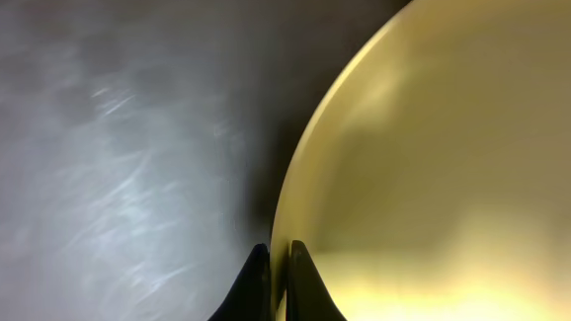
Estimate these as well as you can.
> Could you work out the distance between the point at (489, 0) and the point at (29, 162) (m)? Digits only.
0.146
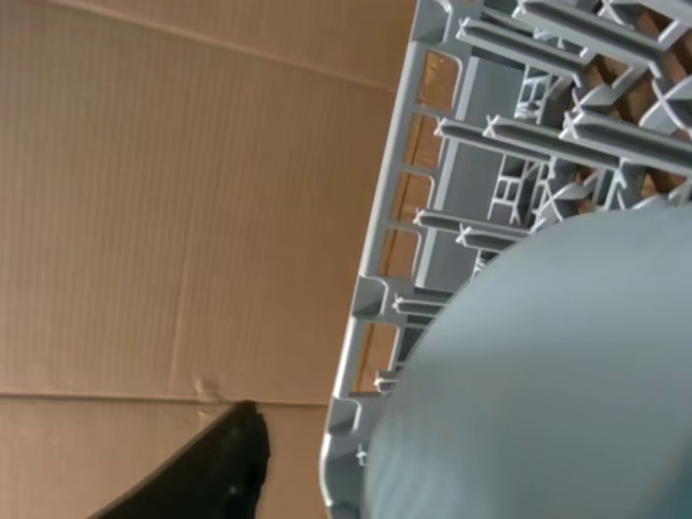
> Could you work out the distance between the point at (408, 133) and the point at (156, 225) (m)? Digits only.
0.291
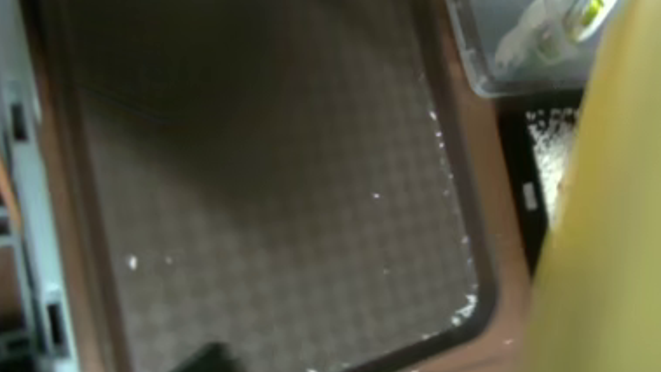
> Could you work out the distance between the point at (281, 131) and the point at (197, 93) (m)? Digits only.
0.064
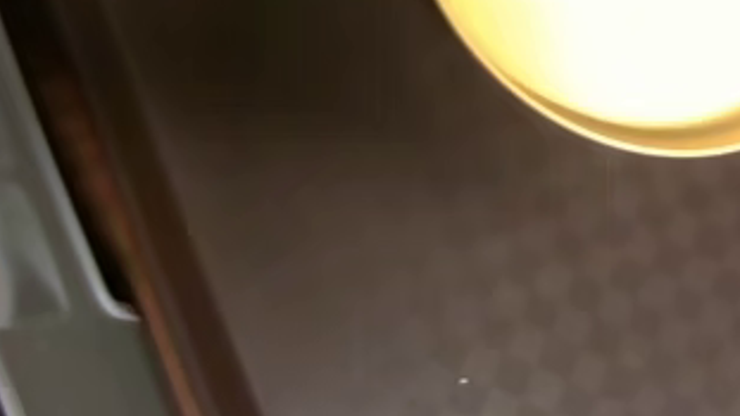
> Could you work out the distance between the point at (39, 24) and the point at (143, 317) (m)? Digits only.
0.095
